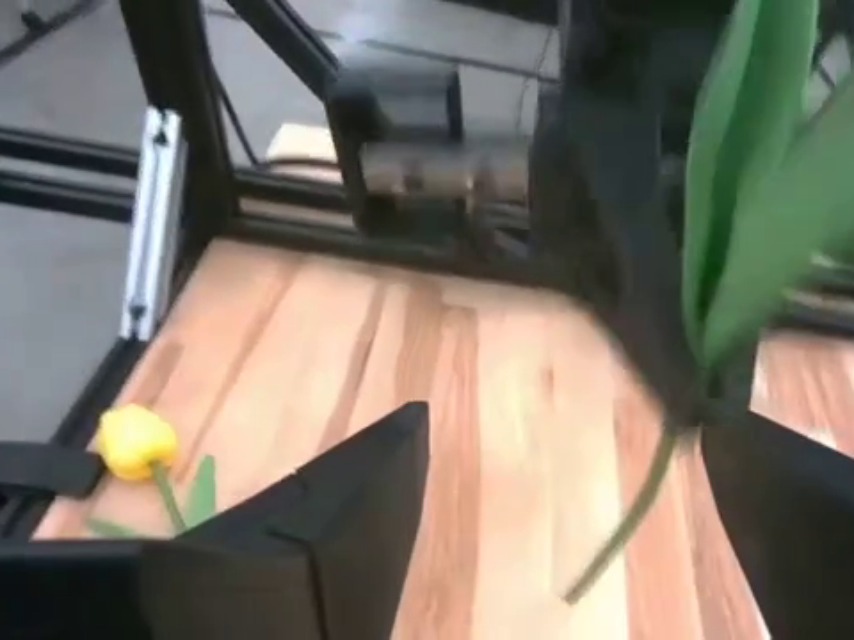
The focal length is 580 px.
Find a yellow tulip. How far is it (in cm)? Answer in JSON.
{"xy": [136, 434], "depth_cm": 31.1}
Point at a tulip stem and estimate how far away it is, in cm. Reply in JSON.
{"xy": [162, 482], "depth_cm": 31.7}
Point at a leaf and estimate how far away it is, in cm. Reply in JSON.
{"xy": [201, 491], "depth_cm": 32.0}
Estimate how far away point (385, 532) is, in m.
0.081
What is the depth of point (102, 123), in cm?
180.4
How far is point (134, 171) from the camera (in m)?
0.463
